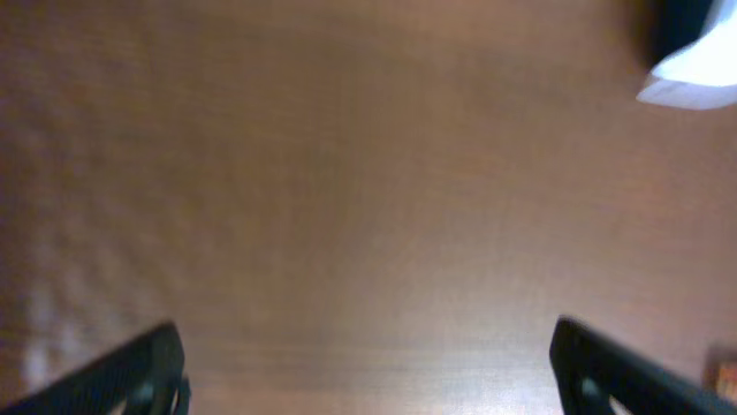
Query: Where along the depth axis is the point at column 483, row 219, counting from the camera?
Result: Around 11.3 in
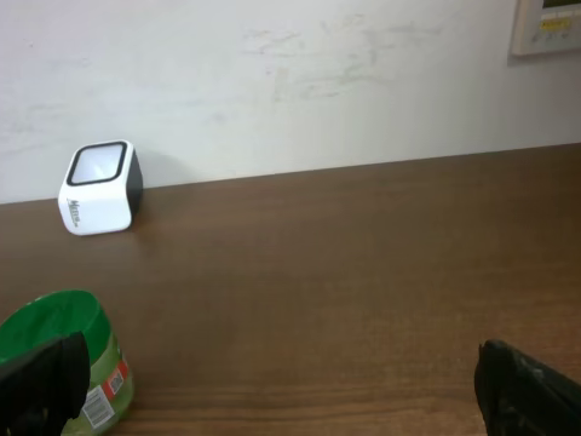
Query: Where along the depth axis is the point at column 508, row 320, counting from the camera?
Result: Around 12.9 in
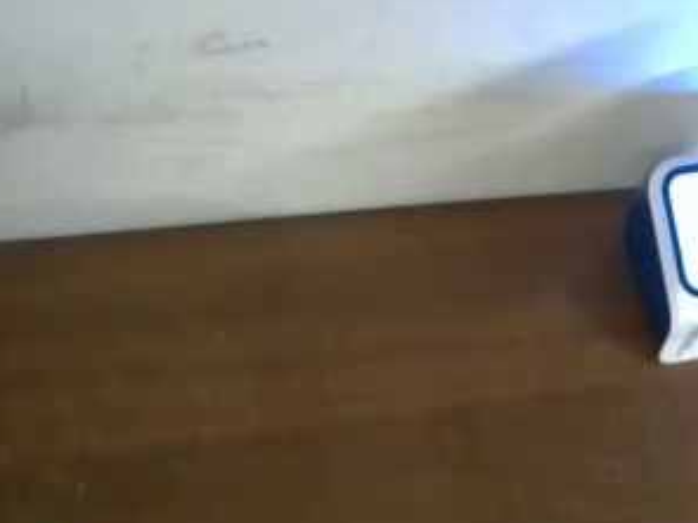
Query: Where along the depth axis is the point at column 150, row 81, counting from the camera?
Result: Around 17.1 in
